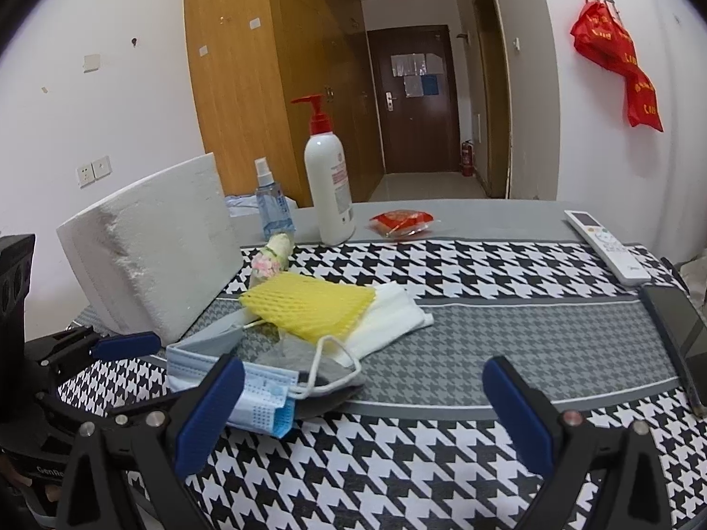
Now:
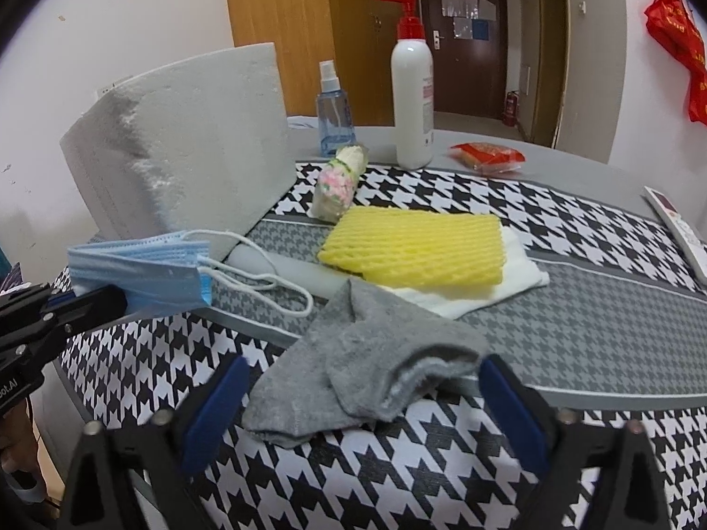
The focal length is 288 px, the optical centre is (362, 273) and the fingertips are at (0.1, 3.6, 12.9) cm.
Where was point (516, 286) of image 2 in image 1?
[400, 330]
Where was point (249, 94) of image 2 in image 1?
[200, 199]
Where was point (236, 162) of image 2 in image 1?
[192, 255]
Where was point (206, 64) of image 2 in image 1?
[166, 179]
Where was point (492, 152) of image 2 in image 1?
[401, 218]
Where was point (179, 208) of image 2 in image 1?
[152, 292]
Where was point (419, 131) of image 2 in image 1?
[335, 212]
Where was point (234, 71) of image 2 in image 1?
[188, 182]
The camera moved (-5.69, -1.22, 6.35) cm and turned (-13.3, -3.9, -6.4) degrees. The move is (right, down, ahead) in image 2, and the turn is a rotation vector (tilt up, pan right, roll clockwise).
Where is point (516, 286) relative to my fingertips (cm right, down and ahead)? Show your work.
In image 1: (400, 330)
Lens distortion: too large to triangulate
Estimated depth: about 16.3 cm
Right of the camera: about 9.7 cm
Down from the camera: about 0.8 cm
Offset = (right, down, depth) - fingertips = (9.7, 0.8, 16.3) - (0.1, 3.6, 12.9) = (9.6, -2.8, 3.4) cm
Between the fingers? no
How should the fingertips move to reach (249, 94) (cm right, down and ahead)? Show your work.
In image 1: (200, 199)
Lens distortion: too large to triangulate
Estimated depth: about 19.3 cm
Right of the camera: about -9.4 cm
Down from the camera: about -15.0 cm
Offset = (right, down, depth) - fingertips = (-9.4, -15.0, 19.3) - (0.1, 3.6, 12.9) = (-9.5, -18.6, 6.4) cm
Between the fingers? no
